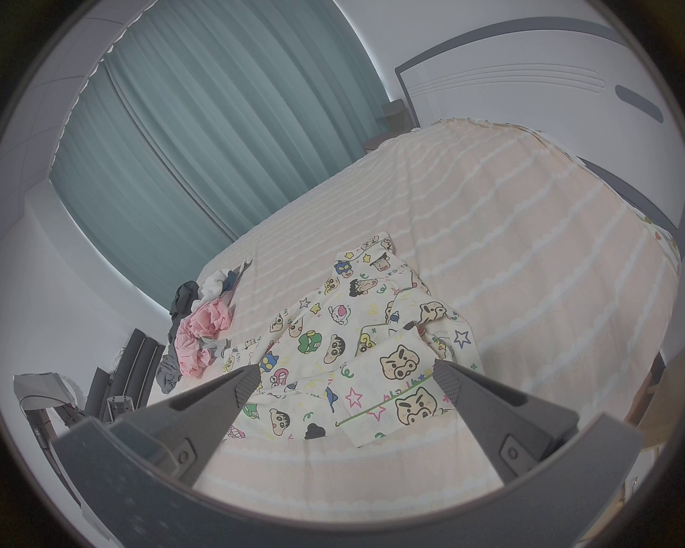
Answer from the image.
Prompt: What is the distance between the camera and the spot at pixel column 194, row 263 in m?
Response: Estimated at 1.610 meters.

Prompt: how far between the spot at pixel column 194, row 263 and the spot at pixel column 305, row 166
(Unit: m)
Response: That's roughly 1.482 meters.

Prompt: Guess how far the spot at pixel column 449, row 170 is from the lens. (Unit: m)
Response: Approximately 0.411 meters.

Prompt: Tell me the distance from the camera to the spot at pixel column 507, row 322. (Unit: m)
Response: It's roughly 0.198 meters from the lens.

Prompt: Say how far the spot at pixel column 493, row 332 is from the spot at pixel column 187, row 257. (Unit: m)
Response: About 2.260 meters.

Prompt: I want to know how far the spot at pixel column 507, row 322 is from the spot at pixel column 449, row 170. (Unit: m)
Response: 0.408 meters

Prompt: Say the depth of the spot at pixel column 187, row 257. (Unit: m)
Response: That's 1.553 meters.

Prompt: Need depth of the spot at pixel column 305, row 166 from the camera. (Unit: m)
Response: About 1.319 meters from the camera.

